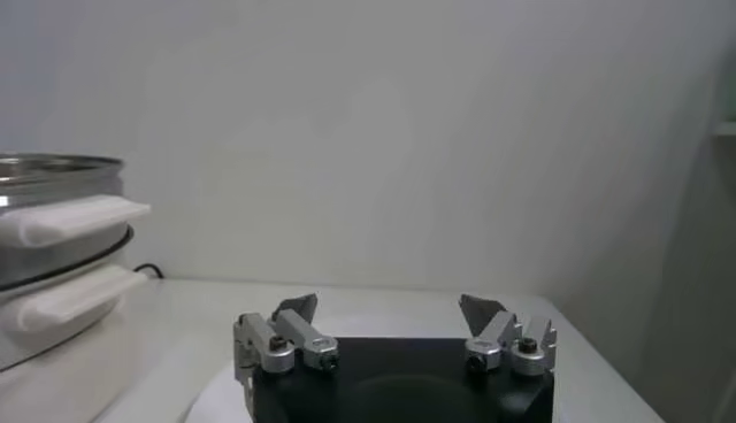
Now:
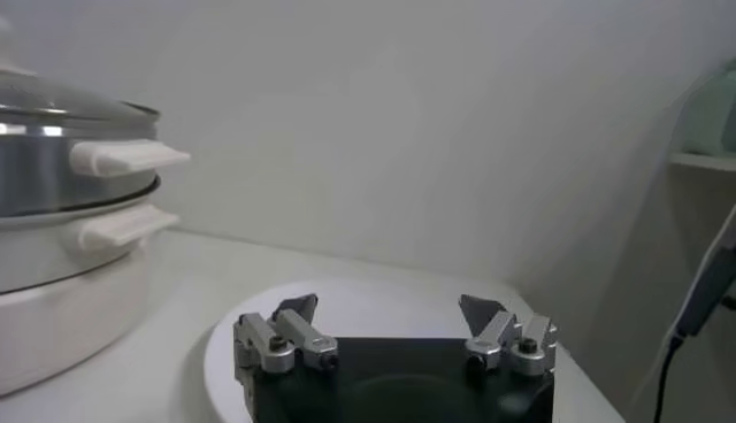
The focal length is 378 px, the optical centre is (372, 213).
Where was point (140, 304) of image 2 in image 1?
[123, 372]
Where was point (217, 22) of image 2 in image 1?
[194, 59]
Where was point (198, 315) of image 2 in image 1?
[192, 375]
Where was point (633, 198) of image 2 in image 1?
[673, 182]
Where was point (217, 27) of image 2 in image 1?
[194, 63]
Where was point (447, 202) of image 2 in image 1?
[460, 214]
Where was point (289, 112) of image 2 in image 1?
[278, 140]
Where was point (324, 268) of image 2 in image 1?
[334, 301]
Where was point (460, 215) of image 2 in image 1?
[476, 226]
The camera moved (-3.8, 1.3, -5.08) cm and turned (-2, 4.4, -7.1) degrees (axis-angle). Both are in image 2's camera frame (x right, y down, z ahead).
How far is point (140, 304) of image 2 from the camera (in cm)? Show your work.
Same point in image 1: (123, 372)
Lens distortion: small
Without the rotation = (123, 372) rotated by (2, -4.4, 7.1) degrees = (65, 330)
Shift in x = 65 - 140 = -75 px
Pixels from centre = 65 - 372 = -307 px
Depth = (focal length * move right - pixels from centre * move ahead) / shift = (378 * (-3.8) - (-307) * (-5.08)) / (-75) = (-1436.4 - 1559.56) / (-75) = -2995.96 / (-75) = 39.9 cm
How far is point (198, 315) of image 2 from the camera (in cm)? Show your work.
Same point in image 1: (192, 375)
Lens distortion: small
Without the rotation = (192, 375) rotated by (2, -4.4, 7.1) degrees = (139, 340)
Shift in x = 139 - 198 = -59 px
Pixels from centre = 139 - 372 = -233 px
Depth = (focal length * move right - pixels from centre * move ahead) / shift = (378 * (-3.8) - (-233) * (-5.08)) / (-59) = (-1436.4 - 1183.64) / (-59) = -2620.04 / (-59) = 44.4 cm
